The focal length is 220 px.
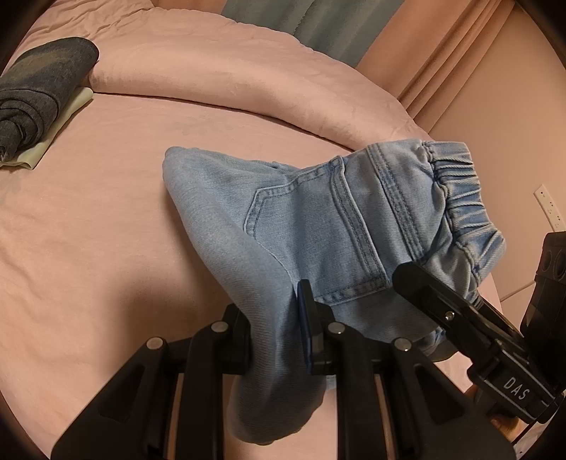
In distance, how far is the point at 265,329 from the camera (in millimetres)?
82

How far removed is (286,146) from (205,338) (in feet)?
0.896

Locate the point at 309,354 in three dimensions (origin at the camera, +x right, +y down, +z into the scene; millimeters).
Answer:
(10, 44, 69)

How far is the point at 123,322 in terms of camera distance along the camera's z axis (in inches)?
4.36

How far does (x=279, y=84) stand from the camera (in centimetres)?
27.3

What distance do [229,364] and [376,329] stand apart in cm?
10.3

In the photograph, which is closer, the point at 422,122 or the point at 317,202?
the point at 317,202

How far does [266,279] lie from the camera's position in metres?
0.096

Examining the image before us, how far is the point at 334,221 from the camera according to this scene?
0.139 meters

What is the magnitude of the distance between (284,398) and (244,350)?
43 millimetres

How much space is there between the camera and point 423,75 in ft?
2.427

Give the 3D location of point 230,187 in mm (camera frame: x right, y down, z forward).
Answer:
(-35, -30, 140)

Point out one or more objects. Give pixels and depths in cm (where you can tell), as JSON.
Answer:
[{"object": "light denim pants", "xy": [318, 226], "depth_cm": 14.2}, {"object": "pink bed", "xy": [88, 230]}]

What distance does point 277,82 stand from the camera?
0.271 m

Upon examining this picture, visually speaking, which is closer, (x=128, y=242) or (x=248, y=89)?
(x=128, y=242)

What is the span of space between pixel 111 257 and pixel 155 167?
0.326 ft

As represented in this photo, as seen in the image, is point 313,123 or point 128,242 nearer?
point 128,242

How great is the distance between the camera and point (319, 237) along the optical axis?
0.140 m
